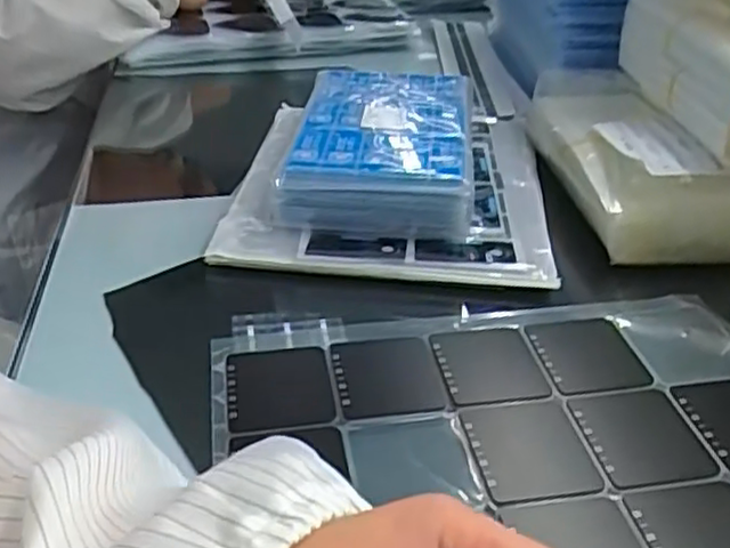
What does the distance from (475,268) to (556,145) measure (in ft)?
0.496

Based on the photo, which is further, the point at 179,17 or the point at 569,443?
the point at 179,17

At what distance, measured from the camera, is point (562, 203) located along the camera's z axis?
51.1cm

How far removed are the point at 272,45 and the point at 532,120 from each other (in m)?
0.306

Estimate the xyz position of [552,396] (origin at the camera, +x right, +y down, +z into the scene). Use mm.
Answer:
(90, 59, 367)

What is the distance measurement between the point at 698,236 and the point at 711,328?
0.060 m

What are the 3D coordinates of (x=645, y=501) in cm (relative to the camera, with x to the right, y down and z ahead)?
(11.5, 9.3, 31.5)

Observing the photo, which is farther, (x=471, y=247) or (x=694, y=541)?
(x=471, y=247)

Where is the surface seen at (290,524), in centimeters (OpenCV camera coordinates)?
(-1.7, 5.6, 17.1)

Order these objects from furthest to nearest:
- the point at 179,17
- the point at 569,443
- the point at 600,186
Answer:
1. the point at 179,17
2. the point at 600,186
3. the point at 569,443

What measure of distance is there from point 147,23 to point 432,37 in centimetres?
31.3

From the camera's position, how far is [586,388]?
0.375 meters

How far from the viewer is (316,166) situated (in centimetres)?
46.6

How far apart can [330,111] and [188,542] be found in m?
0.405

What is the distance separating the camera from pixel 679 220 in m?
0.451

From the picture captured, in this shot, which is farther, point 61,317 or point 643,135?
point 61,317

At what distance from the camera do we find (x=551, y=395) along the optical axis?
0.367 metres

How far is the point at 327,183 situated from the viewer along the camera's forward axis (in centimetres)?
45.6

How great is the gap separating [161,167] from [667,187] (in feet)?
2.718

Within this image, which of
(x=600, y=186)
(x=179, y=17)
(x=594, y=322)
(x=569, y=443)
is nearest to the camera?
(x=569, y=443)

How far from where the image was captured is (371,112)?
52.5 cm

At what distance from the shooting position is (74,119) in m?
0.973

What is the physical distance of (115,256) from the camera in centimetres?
57.3
